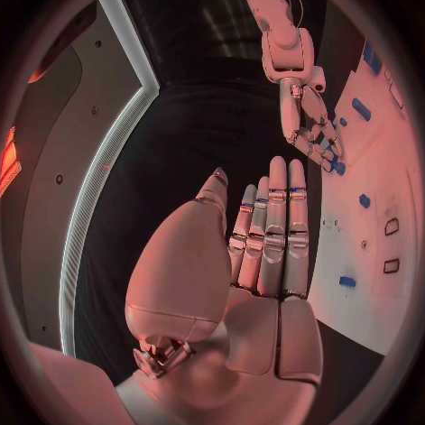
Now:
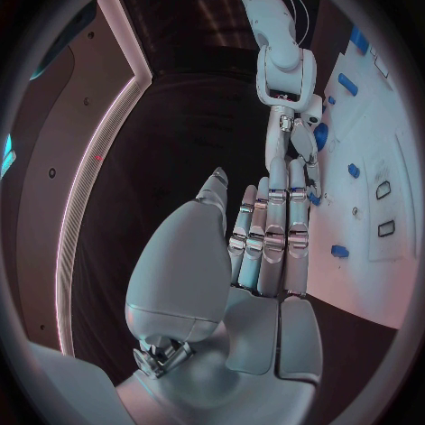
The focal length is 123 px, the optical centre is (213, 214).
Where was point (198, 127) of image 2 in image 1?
[206, 141]
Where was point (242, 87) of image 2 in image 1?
[249, 99]
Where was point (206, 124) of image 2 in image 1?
[213, 137]
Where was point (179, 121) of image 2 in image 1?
[186, 133]
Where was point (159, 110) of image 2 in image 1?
[166, 121]
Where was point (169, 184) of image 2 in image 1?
[176, 198]
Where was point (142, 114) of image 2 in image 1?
[149, 124]
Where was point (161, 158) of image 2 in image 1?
[168, 171]
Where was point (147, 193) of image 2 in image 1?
[154, 206]
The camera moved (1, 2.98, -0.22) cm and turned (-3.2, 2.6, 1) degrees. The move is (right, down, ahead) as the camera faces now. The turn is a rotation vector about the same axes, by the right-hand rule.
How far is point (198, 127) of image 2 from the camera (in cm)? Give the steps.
Match in image 1: (206, 141)
Lens distortion: too large to triangulate
Estimated depth ≈ 69.6 cm
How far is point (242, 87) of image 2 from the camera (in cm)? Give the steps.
Match in image 1: (249, 99)
Lens distortion: too large to triangulate
Estimated depth ≈ 72.5 cm
